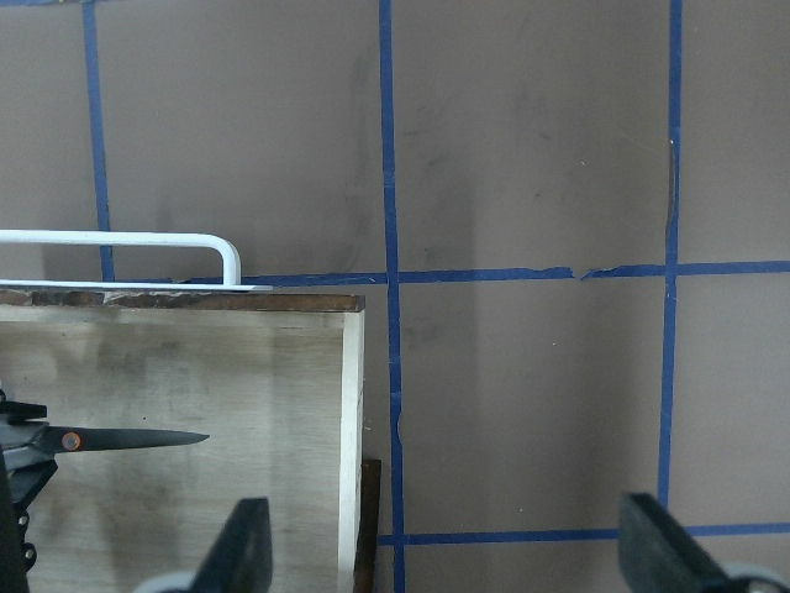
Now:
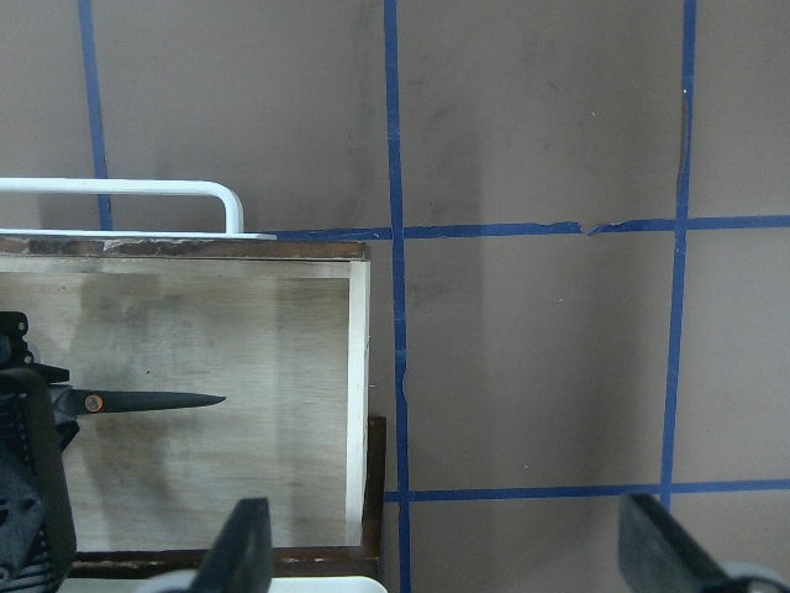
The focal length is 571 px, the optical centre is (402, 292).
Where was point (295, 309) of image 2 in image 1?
[290, 357]
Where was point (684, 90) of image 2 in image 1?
[671, 141]
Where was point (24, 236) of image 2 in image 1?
[26, 288]
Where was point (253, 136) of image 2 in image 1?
[253, 184]
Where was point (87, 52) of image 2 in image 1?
[93, 103]
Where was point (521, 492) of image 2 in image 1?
[516, 536]
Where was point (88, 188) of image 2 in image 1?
[89, 240]
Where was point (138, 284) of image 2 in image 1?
[137, 332]
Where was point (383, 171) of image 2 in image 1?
[379, 217]
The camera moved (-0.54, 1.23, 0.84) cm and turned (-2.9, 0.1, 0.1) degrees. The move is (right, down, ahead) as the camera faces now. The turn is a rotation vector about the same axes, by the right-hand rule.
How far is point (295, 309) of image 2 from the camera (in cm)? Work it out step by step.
Match in image 1: (290, 357)
Lens distortion: small
Corrected for the turn = (290, 357) rotated by (2.9, -0.1, -0.1) degrees = (290, 328)
Parallax in y = 328 - 309 = 19 px
Pixels from centre = 328 - 292 = 36 px
Depth = (focal length · move down - pixels from centre · move ahead) / parallax = (571 · 1.23 - 36 · 0.84) / 19 = (702.33 - 30.24) / 19 = 672.09 / 19 = 35.4 cm
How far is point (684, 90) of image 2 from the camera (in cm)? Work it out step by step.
Match in image 1: (671, 141)
Lens distortion: small
Corrected for the turn = (671, 141) rotated by (2.9, -0.1, -0.1) degrees = (673, 109)
Parallax in y = 109 - 90 = 19 px
Pixels from centre = 109 - 292 = -183 px
Depth = (focal length · move down - pixels from centre · move ahead) / parallax = (571 · 1.23 - (-183) · 0.84) / 19 = (702.33 - (-153.72)) / 19 = 856.05 / 19 = 45.1 cm
